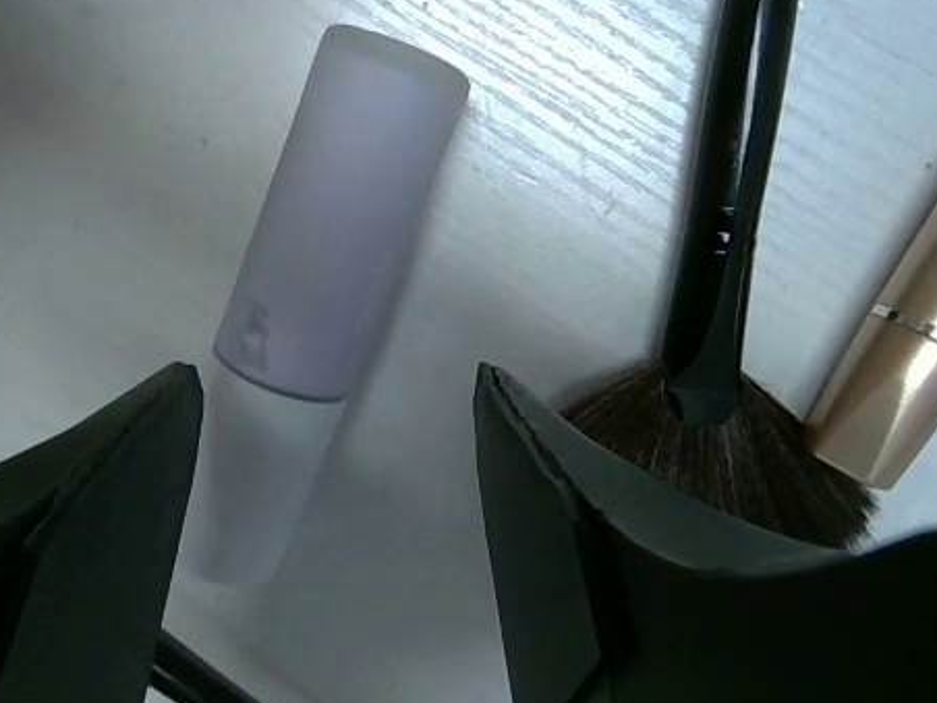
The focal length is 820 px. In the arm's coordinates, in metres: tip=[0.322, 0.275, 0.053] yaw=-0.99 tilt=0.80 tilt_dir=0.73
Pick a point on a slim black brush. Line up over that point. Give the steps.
Slim black brush: at (689, 417)
Spot straight below the gripper: (351, 370)
Gap right in the image ≈ 0.069 m
Gap up in the image ≈ -0.010 m
Image right, in the arm's axes = (cos(yaw), sin(yaw)) = (cos(-0.99), sin(-0.99)) = (0.549, -0.836)
Image up, in the arm's axes = (-sin(yaw), cos(yaw)) = (0.836, 0.549)
Move = gap right × image right + gap up × image up = 0.069 × (0.549, -0.836) + (-0.010) × (0.836, 0.549) = (0.030, -0.063) m
New position = tip + move = (0.322, 0.275) + (0.030, -0.063) = (0.352, 0.212) m
Length of the move = √(0.030² + (-0.063)²) = 0.070 m
Lined up before the move (within 0.02 m)? 0.070 ≥ 0.02, so no
